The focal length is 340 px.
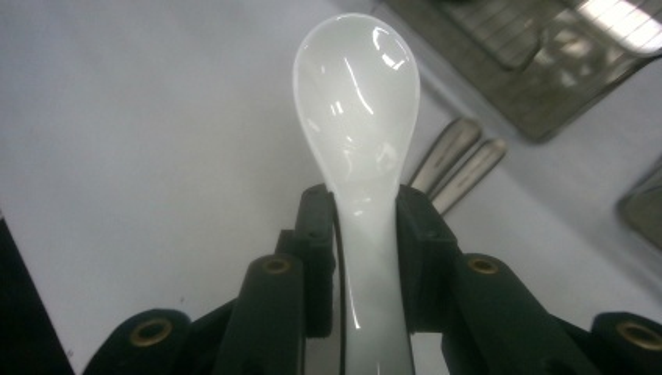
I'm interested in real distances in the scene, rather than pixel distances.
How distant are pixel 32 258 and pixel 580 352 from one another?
24.7 cm

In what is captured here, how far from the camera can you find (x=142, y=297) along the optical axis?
17.8cm

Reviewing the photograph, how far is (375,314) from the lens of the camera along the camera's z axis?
7.1 cm

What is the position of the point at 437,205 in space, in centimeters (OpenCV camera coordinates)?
(5.7, 0.9, 17.9)

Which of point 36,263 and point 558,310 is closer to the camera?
point 558,310

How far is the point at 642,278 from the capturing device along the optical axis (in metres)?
0.17

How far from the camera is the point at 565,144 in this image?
0.619ft

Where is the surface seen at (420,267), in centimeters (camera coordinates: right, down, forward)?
(1.9, 1.7, 7.2)

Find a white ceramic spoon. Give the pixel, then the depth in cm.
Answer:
(355, 102), 8.8 cm

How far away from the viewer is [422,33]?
0.681 feet

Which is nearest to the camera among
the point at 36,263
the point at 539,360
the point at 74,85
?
the point at 539,360

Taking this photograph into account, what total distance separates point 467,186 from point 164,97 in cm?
19.0

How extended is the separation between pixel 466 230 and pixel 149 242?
17.2 cm

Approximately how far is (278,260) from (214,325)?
0.02m

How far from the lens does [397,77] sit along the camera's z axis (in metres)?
0.09

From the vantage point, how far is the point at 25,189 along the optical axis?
20.1 centimetres

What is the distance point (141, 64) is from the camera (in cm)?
22.3

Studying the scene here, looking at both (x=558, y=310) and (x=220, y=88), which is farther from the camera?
(x=220, y=88)
